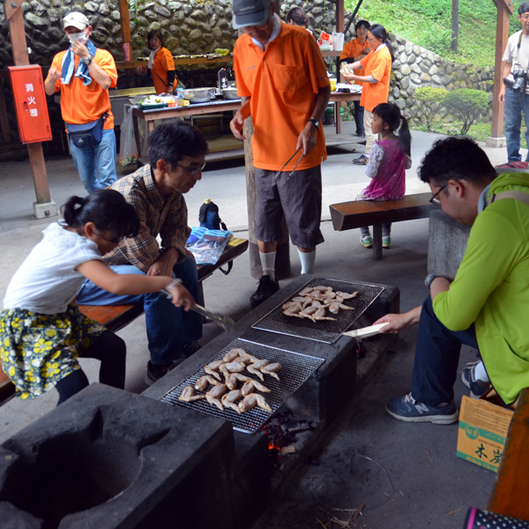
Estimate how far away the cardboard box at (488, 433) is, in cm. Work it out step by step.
Edges: (488, 401), (472, 462)
Actual span ≈ 31.7 cm
Span in pixels = √((488 − 472)² + (462 − 401)²) = 63 px
Focal length ≈ 550 px
Distance from the camera = focal length × actual span ÷ span in pixels = 550 × 31.7 ÷ 63 = 276.7 cm
